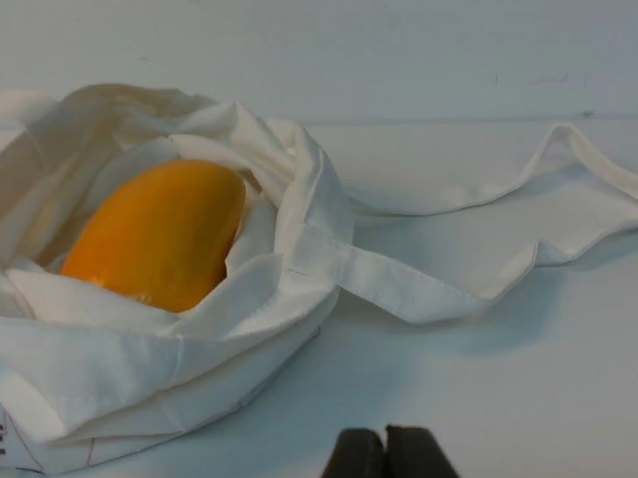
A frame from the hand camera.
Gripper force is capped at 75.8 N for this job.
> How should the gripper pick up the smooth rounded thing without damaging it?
Gently, with a light, even grip
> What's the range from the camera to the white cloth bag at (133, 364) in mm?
259 mm.
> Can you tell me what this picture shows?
An orange-yellow, oblong fruit-like object sits in an open white cloth bag with its strap stretched across a pale surface, and dark gripper tips show at the bottom edge.
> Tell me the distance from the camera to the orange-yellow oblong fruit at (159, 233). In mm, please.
333 mm.
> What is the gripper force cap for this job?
75.8 N
